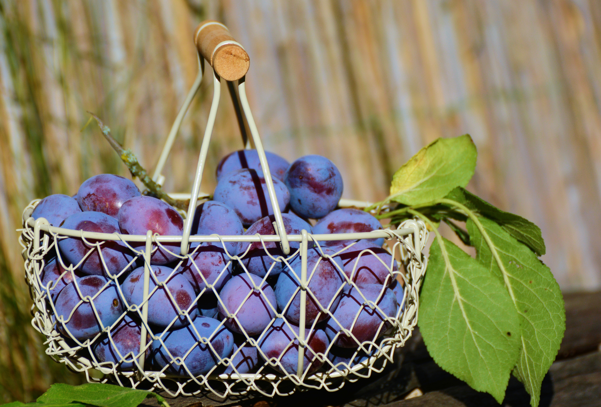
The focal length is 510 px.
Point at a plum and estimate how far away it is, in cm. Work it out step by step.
Position in the image: (194, 343)
Opposite edges: (154, 359), (233, 335)
Size in pixels = √((233 - 154)² + (359 - 335)²) = 83 px
True size ≈ 4.1 cm
Depth = focal length · true size / size in pixels = 510 · 4.1 / 83 = 25.2 cm
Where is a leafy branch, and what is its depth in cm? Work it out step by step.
Position in the image: (485, 286)
Opposite edges: (425, 147), (534, 406)
Size in pixels = √((534 - 425)² + (406 - 147)²) = 281 px
True size ≈ 16.5 cm
Depth = focal length · true size / size in pixels = 510 · 16.5 / 281 = 29.9 cm
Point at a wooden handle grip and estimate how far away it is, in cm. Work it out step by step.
Position in the image: (221, 50)
Opposite edges: (199, 24), (242, 76)
Size in pixels = √((242 - 199)² + (76 - 24)²) = 67 px
True size ≈ 3.5 cm
Depth = focal length · true size / size in pixels = 510 · 3.5 / 67 = 26.6 cm
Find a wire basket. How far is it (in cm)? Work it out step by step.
Position in the image: (208, 343)
Opposite edges: (28, 279), (416, 297)
Size in pixels = √((416 - 28)² + (297 - 279)²) = 388 px
True size ≈ 19.7 cm
Depth = focal length · true size / size in pixels = 510 · 19.7 / 388 = 25.9 cm
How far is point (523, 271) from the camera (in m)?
0.30
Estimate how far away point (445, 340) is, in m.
0.28
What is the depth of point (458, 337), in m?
0.28
